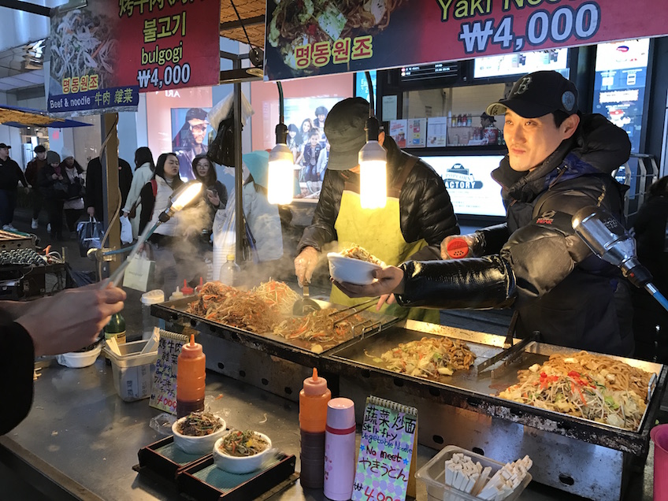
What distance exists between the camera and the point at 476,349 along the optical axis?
2576 mm

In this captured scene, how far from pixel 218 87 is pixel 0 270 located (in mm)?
7042

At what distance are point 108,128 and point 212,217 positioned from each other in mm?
4256

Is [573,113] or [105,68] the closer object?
[573,113]

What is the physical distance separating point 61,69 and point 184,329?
7.47 ft

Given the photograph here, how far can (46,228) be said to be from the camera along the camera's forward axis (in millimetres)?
16641

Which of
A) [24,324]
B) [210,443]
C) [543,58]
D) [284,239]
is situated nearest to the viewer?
[24,324]

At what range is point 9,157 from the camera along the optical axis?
13.5 m

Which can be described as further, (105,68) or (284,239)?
(284,239)

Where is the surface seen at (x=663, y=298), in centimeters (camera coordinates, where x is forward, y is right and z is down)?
(164, 105, 15)

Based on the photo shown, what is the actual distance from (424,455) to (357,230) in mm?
2006

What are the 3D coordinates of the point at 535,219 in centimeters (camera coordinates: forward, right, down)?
(223, 88, -14)

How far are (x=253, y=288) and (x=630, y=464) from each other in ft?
8.08

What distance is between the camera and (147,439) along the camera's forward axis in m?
2.18

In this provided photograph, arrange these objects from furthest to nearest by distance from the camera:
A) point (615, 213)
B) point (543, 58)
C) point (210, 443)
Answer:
1. point (543, 58)
2. point (615, 213)
3. point (210, 443)

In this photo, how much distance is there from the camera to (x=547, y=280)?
2109 mm

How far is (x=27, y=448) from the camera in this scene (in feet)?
6.91

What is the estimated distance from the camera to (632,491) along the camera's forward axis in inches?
70.2

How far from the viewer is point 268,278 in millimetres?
4395

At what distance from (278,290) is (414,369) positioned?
1.39 metres

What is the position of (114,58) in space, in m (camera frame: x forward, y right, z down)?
(3.38, -1.45, -1.27)

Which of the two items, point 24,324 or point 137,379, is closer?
point 24,324

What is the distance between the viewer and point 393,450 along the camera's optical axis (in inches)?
62.9
